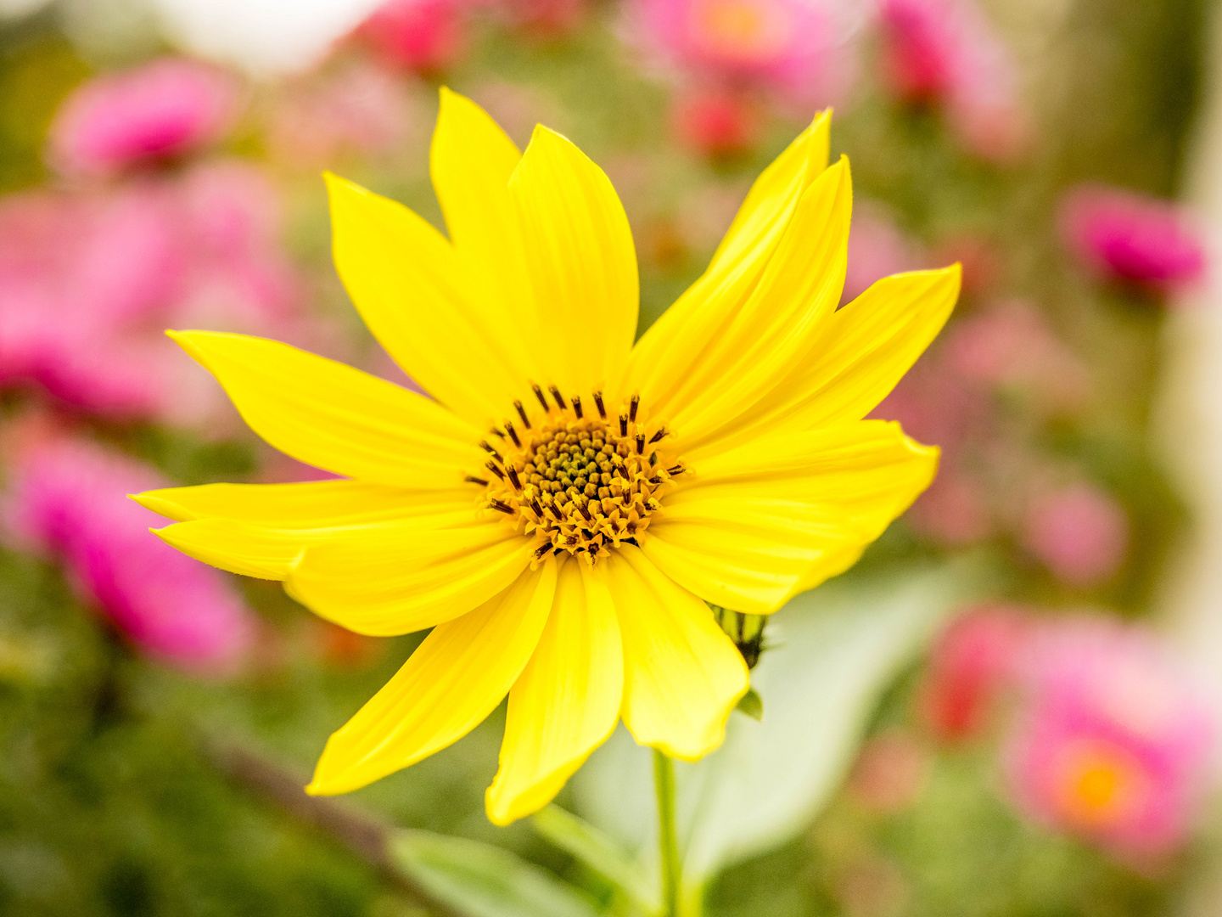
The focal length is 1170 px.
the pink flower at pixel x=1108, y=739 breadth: 40 mm
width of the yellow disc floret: 19 mm
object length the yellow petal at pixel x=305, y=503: 28 mm
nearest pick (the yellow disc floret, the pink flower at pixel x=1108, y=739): the yellow disc floret
